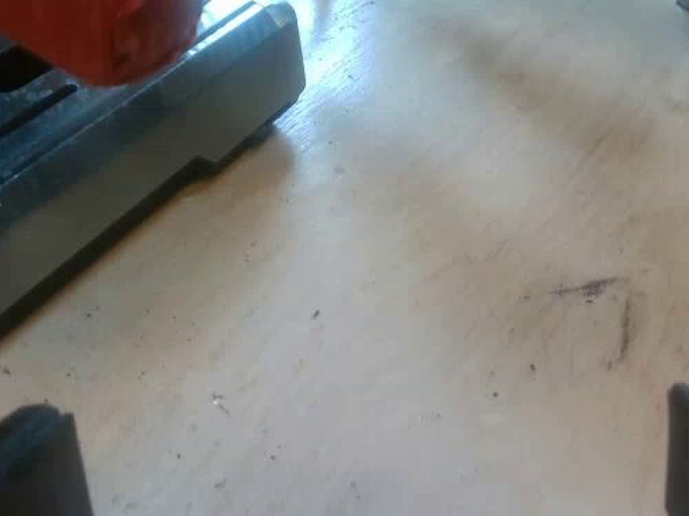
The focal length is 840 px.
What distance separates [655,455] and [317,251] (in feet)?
0.48

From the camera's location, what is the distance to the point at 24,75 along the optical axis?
301mm

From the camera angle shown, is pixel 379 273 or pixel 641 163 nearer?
pixel 379 273

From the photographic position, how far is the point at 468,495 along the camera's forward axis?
0.905ft

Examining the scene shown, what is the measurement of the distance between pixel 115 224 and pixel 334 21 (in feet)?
0.62

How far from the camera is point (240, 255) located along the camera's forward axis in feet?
1.08

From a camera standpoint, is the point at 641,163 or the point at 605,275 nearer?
the point at 605,275

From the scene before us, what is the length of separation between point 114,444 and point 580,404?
0.17 metres

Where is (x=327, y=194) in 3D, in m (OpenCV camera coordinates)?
(-0.007, -0.028, 0.362)

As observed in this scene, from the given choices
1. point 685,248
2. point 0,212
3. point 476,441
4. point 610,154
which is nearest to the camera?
point 0,212

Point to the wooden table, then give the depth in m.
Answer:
[454, 224], 0.363 m

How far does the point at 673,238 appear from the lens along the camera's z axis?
38.1 centimetres

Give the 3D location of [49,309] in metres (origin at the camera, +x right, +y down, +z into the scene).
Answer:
(-0.104, 0.018, 0.297)

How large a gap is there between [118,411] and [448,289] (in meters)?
0.14

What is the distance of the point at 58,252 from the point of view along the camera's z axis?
0.922ft

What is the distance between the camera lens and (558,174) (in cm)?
39.9

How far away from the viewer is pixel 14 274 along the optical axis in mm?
265

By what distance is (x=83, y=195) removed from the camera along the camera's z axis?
0.28m
